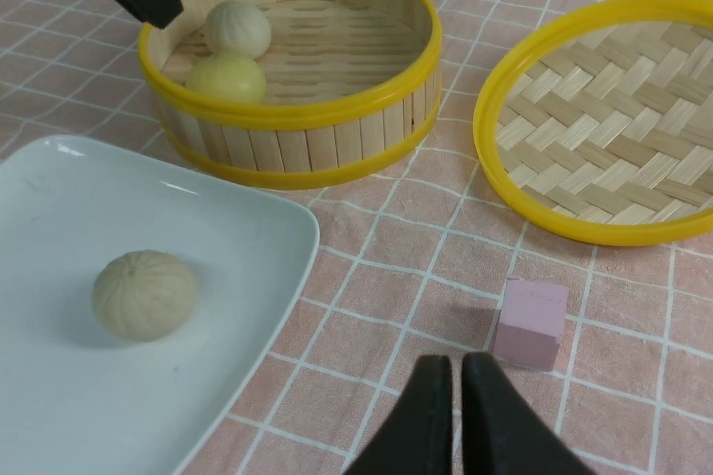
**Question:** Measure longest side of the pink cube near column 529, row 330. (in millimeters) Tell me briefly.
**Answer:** Taking its longest dimension, the pink cube near column 529, row 330 measures about 47mm.

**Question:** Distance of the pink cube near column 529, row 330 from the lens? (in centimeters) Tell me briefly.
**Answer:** From the viewpoint of this photo, the pink cube near column 529, row 330 is 32.3cm away.

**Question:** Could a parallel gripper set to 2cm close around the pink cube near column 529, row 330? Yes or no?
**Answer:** no

